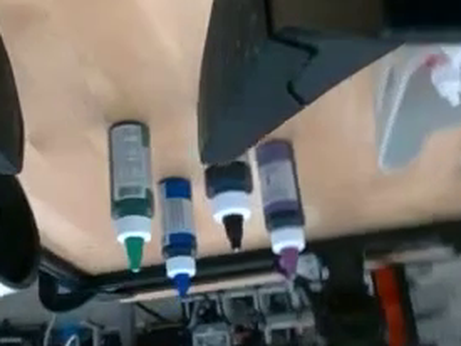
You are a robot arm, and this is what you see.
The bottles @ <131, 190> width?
3.1 cm.
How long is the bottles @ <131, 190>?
11.9 cm.
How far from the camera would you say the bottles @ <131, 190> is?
41.6 cm.
